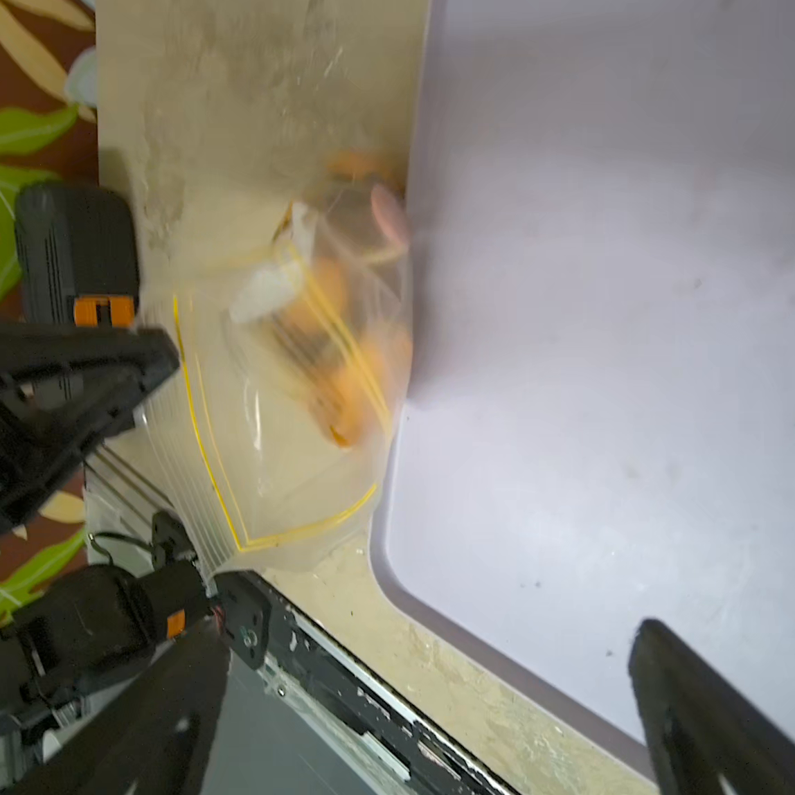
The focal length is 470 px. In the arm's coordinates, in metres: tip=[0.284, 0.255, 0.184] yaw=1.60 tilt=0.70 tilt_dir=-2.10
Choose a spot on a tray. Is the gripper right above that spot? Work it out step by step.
Tray: at (771, 327)
Where the gripper would land: (625, 461)
Gap right in the image ≈ 0.054 m
Gap up in the image ≈ 0.060 m
Image right, in the arm's axes = (cos(yaw), sin(yaw)) = (cos(1.60), sin(1.60)) = (-0.029, 1.000)
Image up, in the arm's axes = (-sin(yaw), cos(yaw)) = (-1.000, -0.029)
Move = gap right · image right + gap up · image up = 0.054 · (-0.029, 1.000) + 0.060 · (-1.000, -0.029) = (-0.062, 0.052) m
New position = tip + move = (0.284, 0.255) + (-0.062, 0.052) = (0.222, 0.307) m
Distance to move = √((-0.062)² + 0.052²) = 0.081 m
Lined up (within 0.02 m)? 0.081 ≥ 0.02, so no
